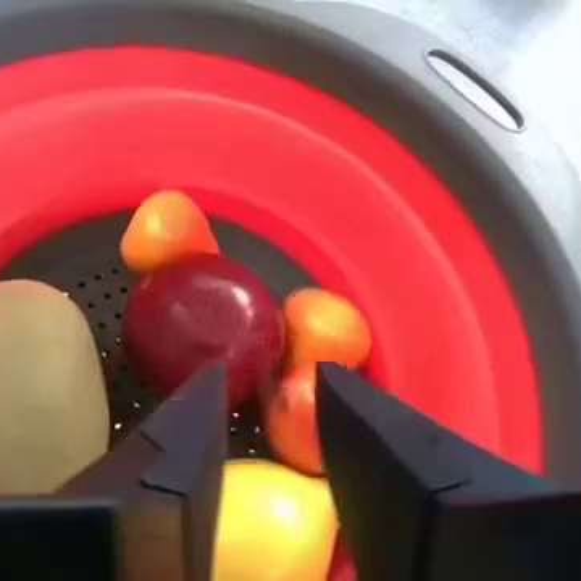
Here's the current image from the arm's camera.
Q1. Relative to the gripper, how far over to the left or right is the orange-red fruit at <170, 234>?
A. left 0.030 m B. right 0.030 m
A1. A

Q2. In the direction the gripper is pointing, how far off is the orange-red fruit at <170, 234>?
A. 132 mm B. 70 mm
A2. B

